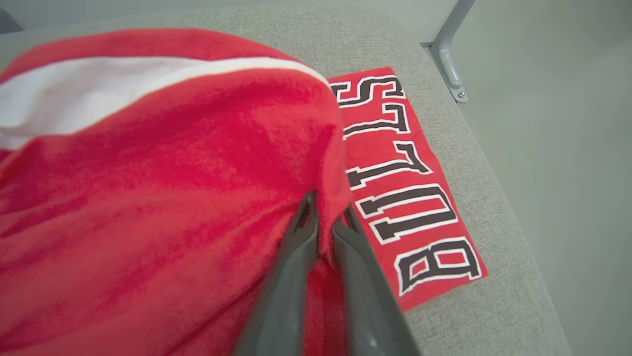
Tell me how far into the scene the point at column 303, row 22 sits, measured from the camera. Measure in centimeters. Number only.

23.8

Less than 40cm from the camera: is that where the point at column 372, row 53 is? Answer yes or no.

Yes.

The point at column 78, row 26 from the point at column 303, row 22, distance (centimeters)? Number only.

19.9

Depth to the point at column 321, row 63, please. Measure in centimeters. Number only.

21.0

What is the distance between the camera and the point at column 78, row 26 (centimeters)? Number only.

19.8

